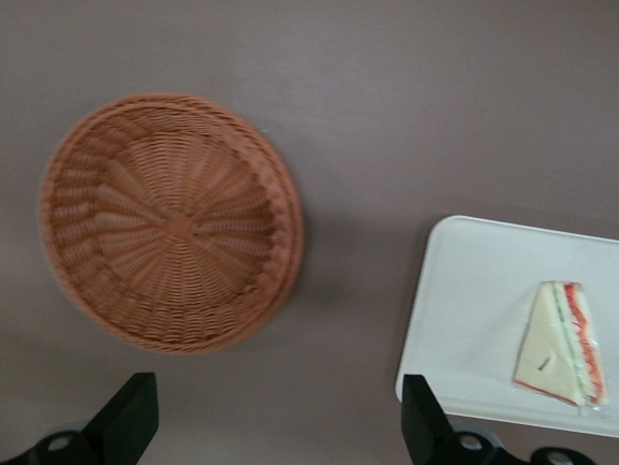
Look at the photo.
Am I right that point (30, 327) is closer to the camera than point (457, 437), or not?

nope

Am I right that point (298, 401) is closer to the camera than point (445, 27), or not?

nope

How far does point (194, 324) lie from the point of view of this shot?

50.8 centimetres

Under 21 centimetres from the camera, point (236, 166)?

nope

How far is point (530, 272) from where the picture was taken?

51.0 centimetres

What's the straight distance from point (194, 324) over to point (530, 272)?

42.0 centimetres

